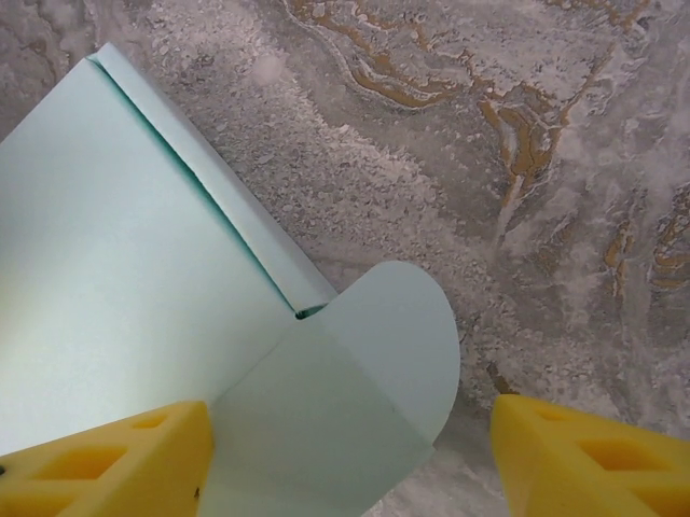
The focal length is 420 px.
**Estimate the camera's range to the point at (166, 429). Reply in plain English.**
The point at (166, 429) has a depth from the camera of 7.7 cm.

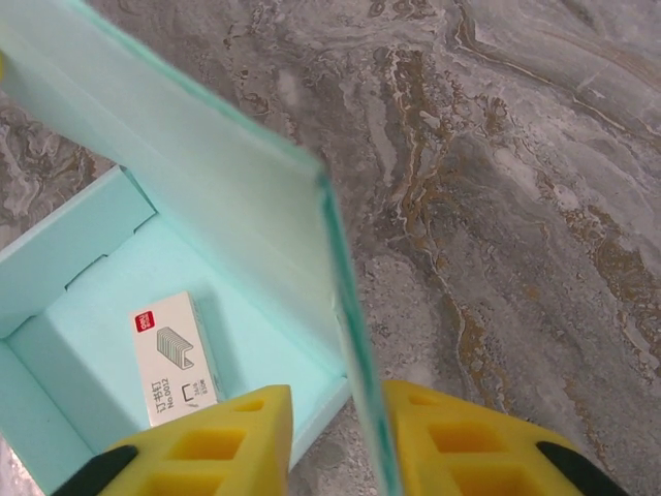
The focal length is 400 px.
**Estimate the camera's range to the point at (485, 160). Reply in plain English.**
The point at (485, 160) has a depth from the camera of 24.5 cm.

